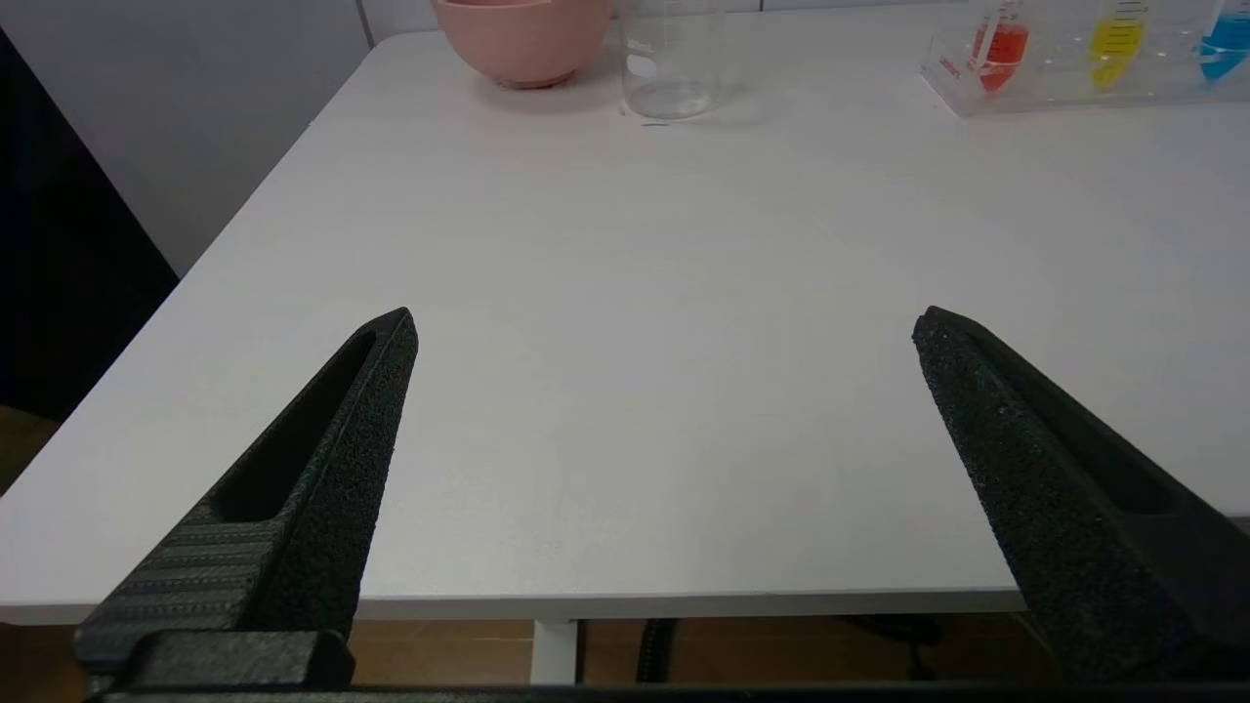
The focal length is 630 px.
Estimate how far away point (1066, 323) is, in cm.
29.1
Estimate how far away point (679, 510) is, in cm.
23.9
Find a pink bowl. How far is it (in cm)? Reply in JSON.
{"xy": [527, 40], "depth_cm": 46.5}
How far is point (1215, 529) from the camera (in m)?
0.071
